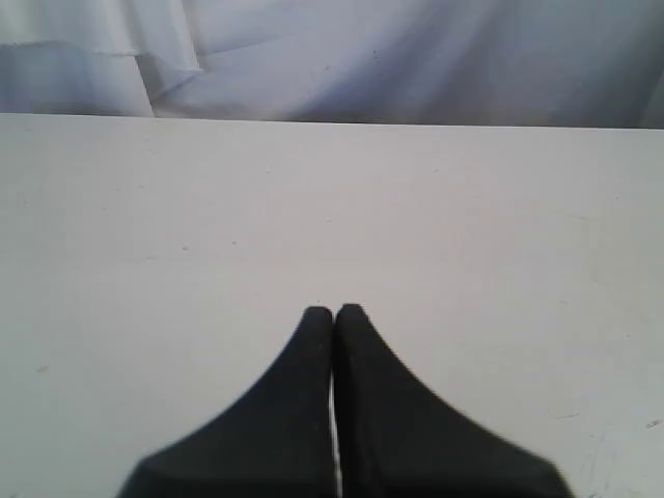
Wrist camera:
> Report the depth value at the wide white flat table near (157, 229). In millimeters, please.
477 mm.
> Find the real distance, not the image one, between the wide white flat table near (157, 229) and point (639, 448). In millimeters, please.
403 mm.
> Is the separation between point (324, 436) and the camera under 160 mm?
Yes.
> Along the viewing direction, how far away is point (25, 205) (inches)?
20.2 in.
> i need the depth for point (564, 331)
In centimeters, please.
36.7 cm.
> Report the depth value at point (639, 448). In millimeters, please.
291 mm.
